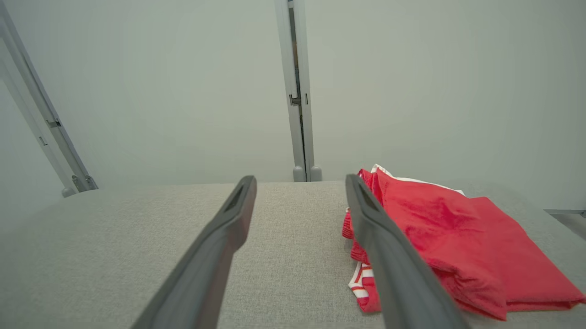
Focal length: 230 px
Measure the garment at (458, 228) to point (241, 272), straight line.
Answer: 263 millimeters
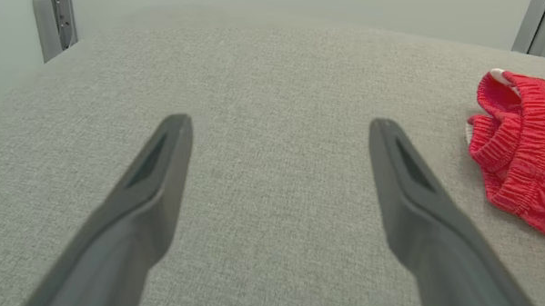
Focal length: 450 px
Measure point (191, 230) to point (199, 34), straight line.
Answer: 273 millimeters
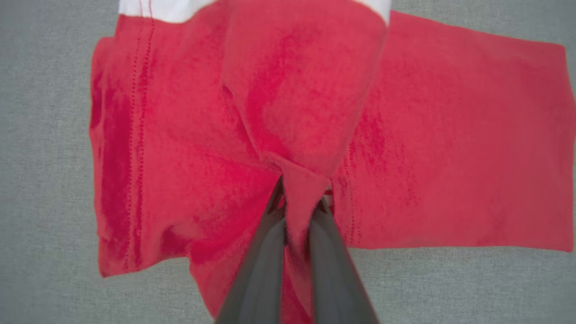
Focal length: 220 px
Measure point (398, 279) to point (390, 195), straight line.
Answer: 73 millimeters
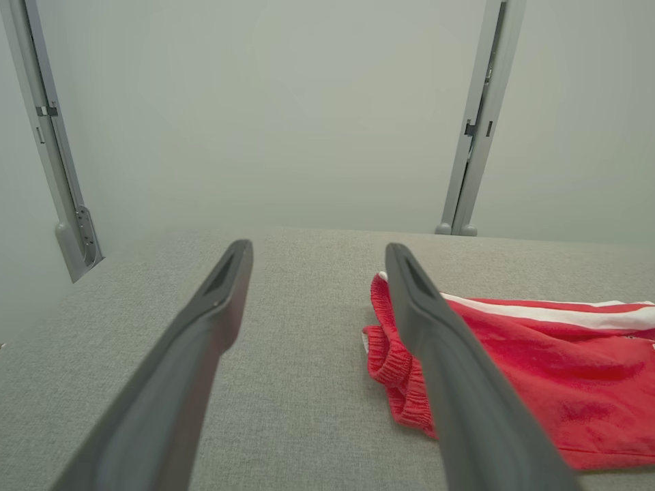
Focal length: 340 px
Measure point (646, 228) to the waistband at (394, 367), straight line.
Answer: 1041 millimeters
